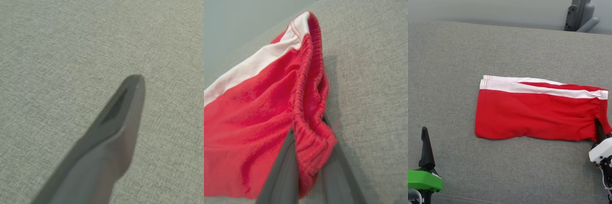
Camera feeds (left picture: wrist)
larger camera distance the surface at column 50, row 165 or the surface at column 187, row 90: the surface at column 187, row 90
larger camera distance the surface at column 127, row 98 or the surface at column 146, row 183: the surface at column 146, row 183
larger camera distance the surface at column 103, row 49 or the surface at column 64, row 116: the surface at column 103, row 49
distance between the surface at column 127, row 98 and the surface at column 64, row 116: 5.0 inches
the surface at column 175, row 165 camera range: 7.8 inches
